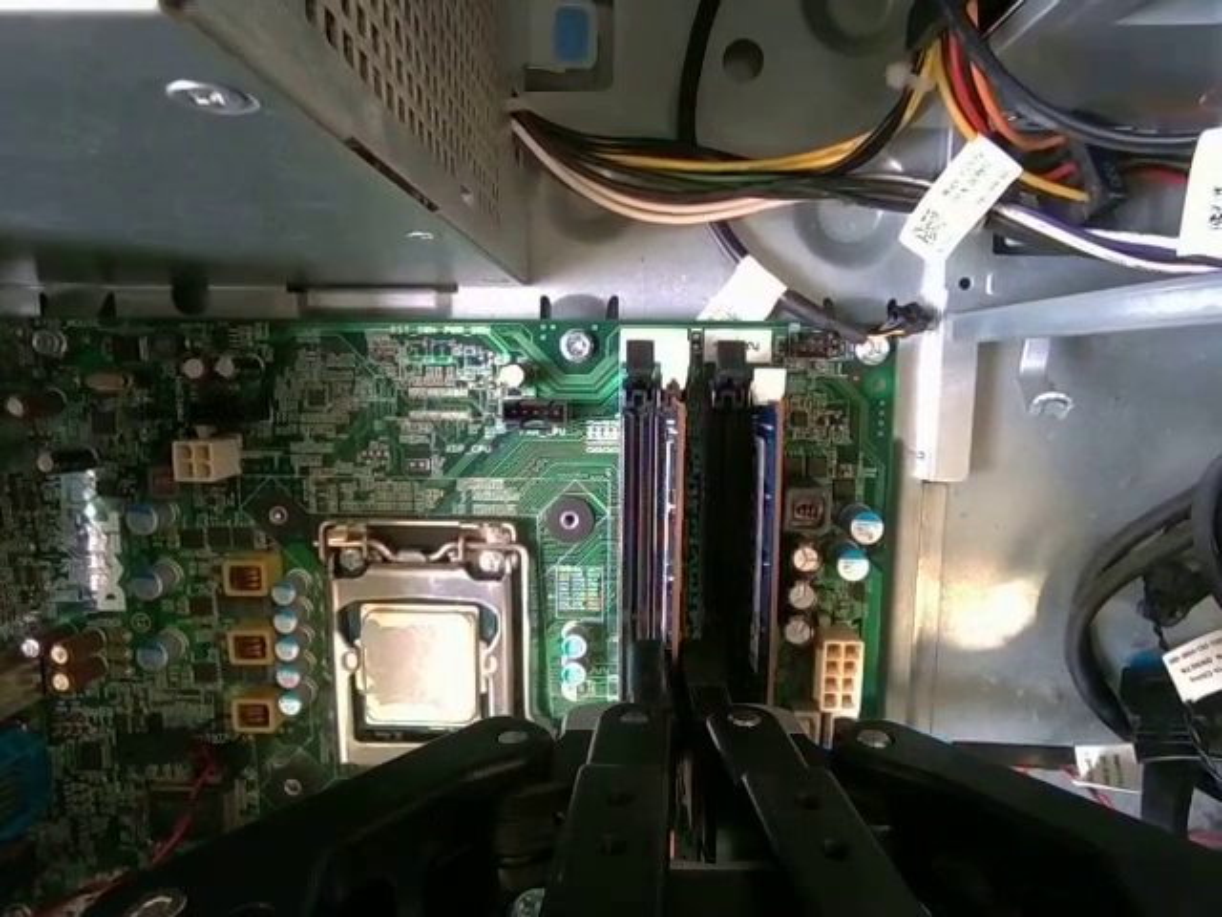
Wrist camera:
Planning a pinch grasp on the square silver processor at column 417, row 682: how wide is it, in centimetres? 3.0 centimetres
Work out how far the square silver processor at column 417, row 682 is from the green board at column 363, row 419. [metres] 0.069 metres
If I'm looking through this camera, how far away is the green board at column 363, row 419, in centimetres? 18.9 centimetres
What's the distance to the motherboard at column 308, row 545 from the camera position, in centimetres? 19.4 centimetres
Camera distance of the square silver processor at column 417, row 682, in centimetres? 19.4 centimetres
